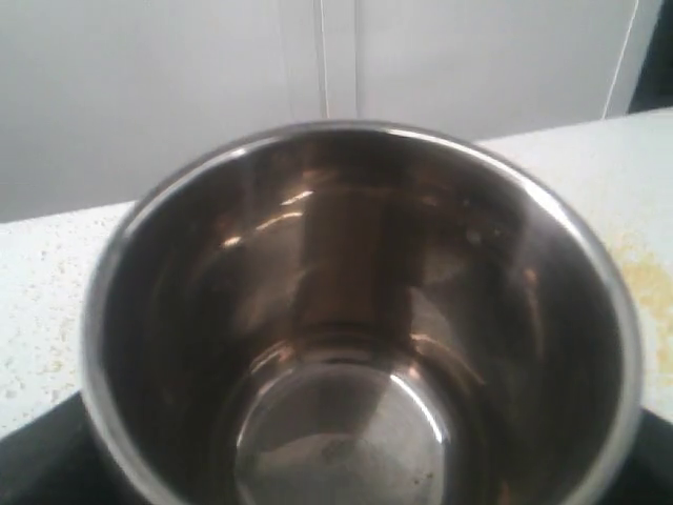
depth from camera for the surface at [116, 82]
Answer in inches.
31.0 inches.

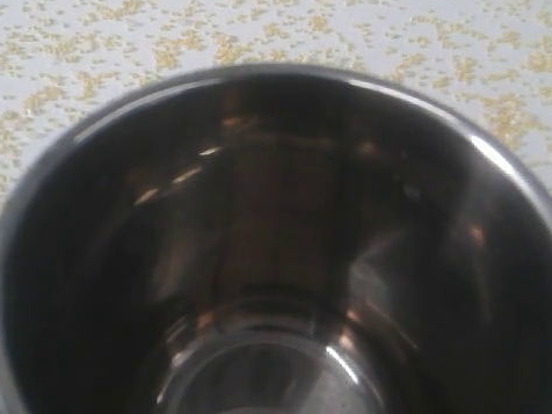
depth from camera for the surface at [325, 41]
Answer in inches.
8.2 inches.

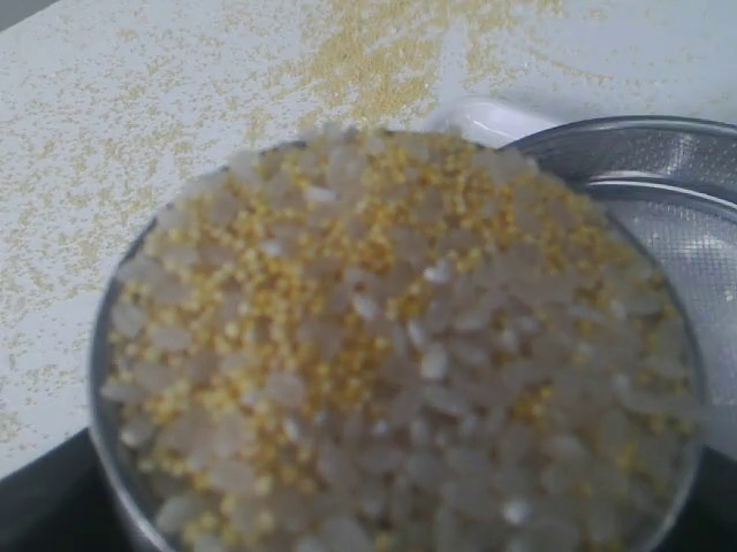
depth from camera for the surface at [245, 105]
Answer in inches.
14.4 inches.

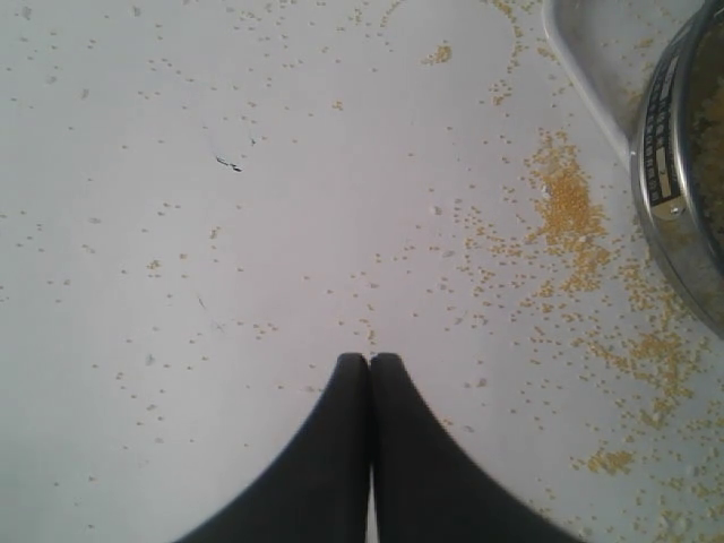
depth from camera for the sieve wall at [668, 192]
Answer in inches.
9.0 inches.

